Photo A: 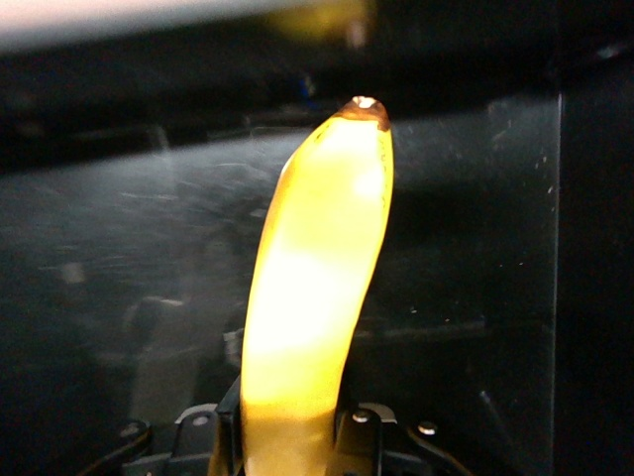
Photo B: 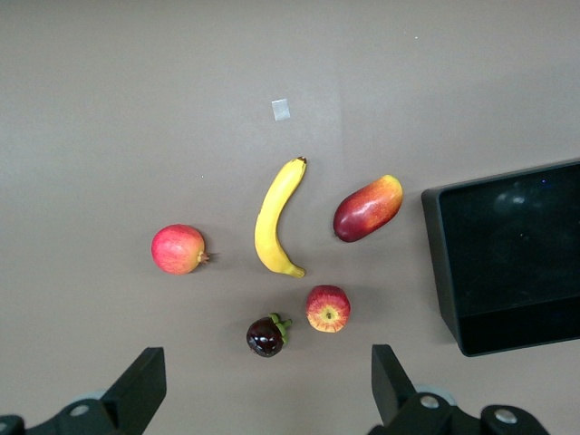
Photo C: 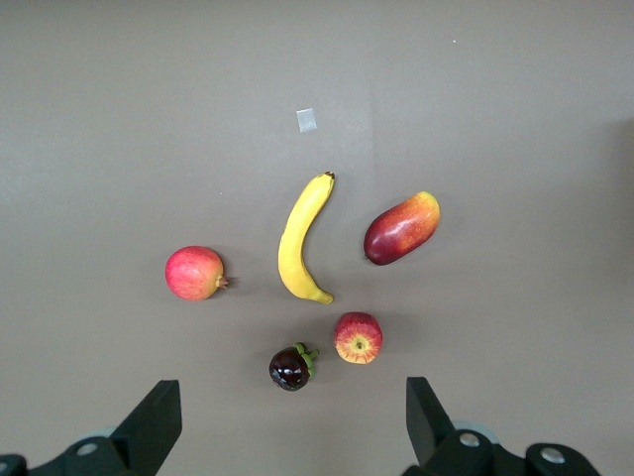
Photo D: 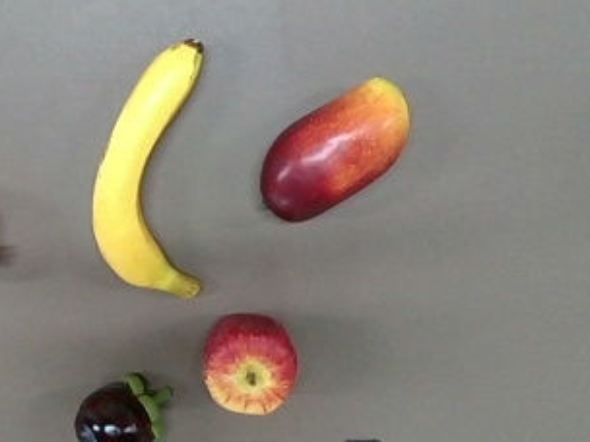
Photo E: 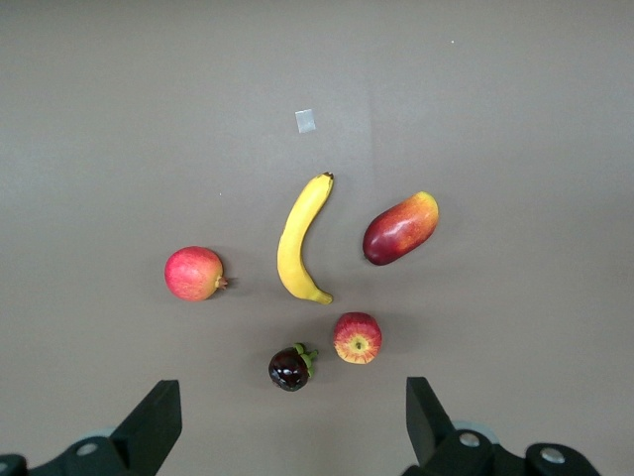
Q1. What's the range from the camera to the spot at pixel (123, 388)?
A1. 61.1 cm

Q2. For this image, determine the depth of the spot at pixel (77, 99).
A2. 55.1 cm

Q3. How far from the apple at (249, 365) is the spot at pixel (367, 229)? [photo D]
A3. 13.8 cm

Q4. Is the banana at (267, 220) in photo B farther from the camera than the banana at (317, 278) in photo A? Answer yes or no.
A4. yes

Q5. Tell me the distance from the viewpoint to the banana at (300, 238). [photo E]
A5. 54.2 cm

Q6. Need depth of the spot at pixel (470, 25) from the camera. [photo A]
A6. 14.5 cm

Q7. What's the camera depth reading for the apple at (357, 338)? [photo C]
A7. 51.6 cm

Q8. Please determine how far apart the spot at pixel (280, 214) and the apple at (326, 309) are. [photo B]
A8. 16.4 cm

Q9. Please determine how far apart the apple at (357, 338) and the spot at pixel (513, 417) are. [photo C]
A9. 29.6 cm

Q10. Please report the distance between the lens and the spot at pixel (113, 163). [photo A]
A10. 16.7 cm

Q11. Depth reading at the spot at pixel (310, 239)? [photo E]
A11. 56.6 cm

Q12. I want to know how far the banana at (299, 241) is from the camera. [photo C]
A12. 54.0 cm

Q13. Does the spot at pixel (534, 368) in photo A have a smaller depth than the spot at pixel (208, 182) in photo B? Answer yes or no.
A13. yes

